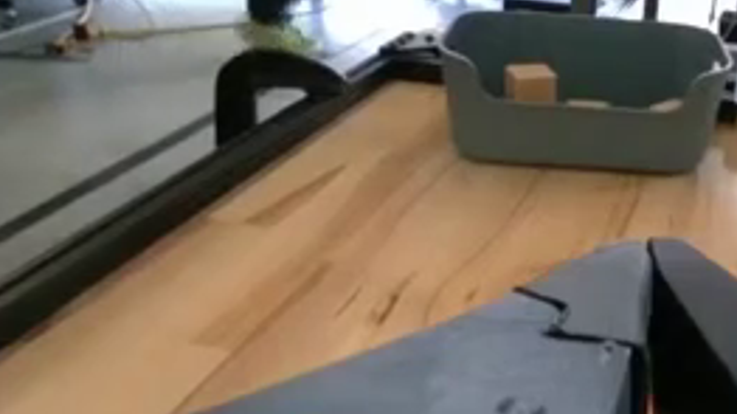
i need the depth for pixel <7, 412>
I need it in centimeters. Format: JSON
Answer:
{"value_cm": 40.9}
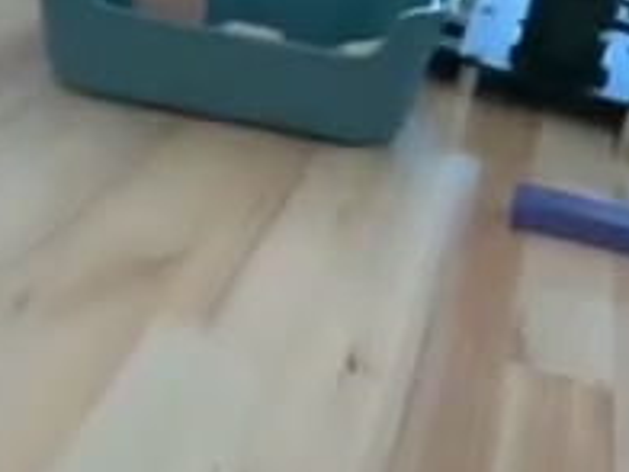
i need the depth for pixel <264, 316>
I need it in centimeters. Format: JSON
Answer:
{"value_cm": 40.8}
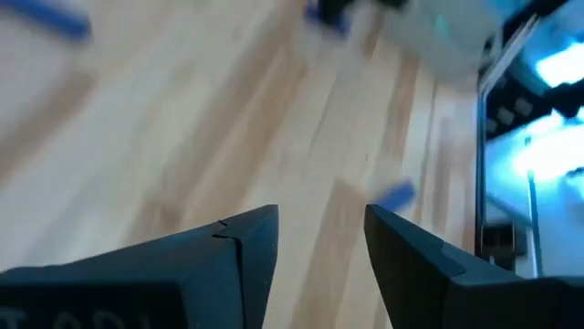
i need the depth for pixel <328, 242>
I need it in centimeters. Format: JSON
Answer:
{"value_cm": 32.1}
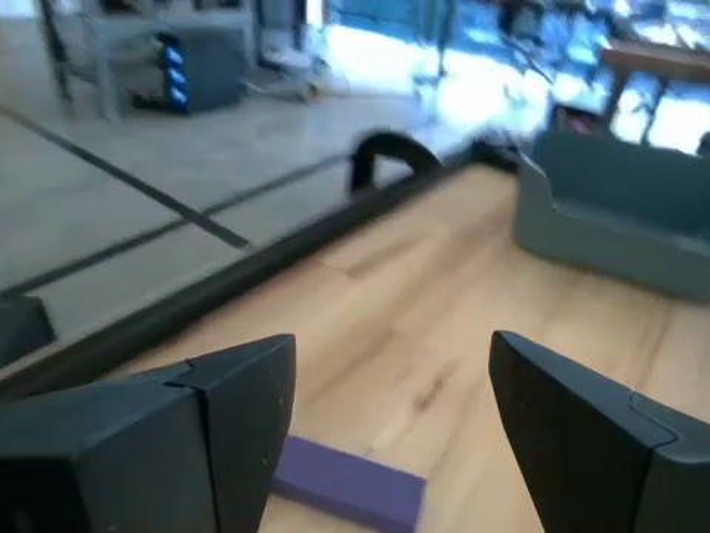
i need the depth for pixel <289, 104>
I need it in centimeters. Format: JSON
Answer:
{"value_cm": 359.6}
